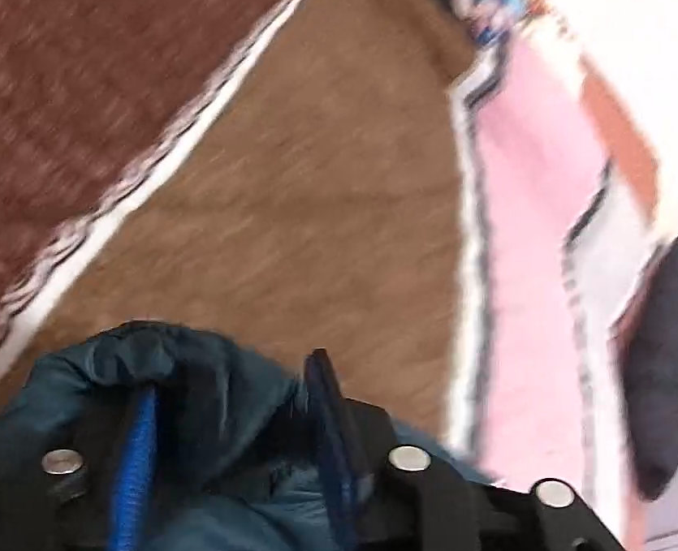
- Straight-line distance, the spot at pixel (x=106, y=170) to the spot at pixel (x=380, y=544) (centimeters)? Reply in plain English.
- 20.7 centimeters or so.
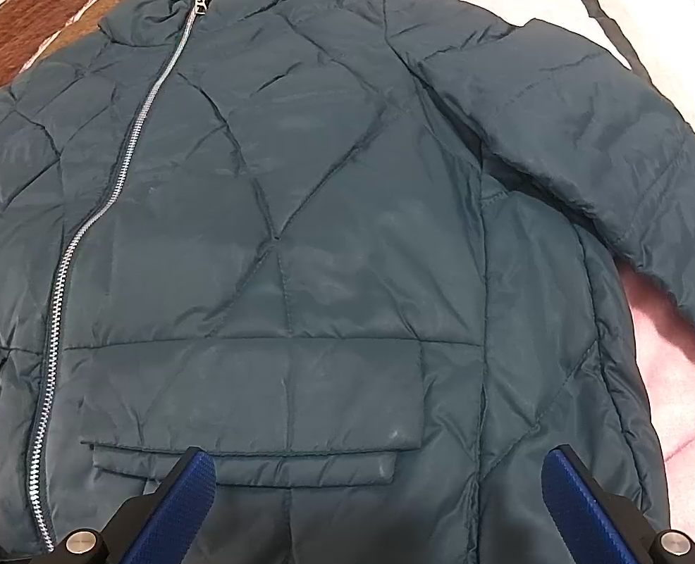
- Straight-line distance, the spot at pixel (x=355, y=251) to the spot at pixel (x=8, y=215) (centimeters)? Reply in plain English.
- 24.4 centimeters or so.
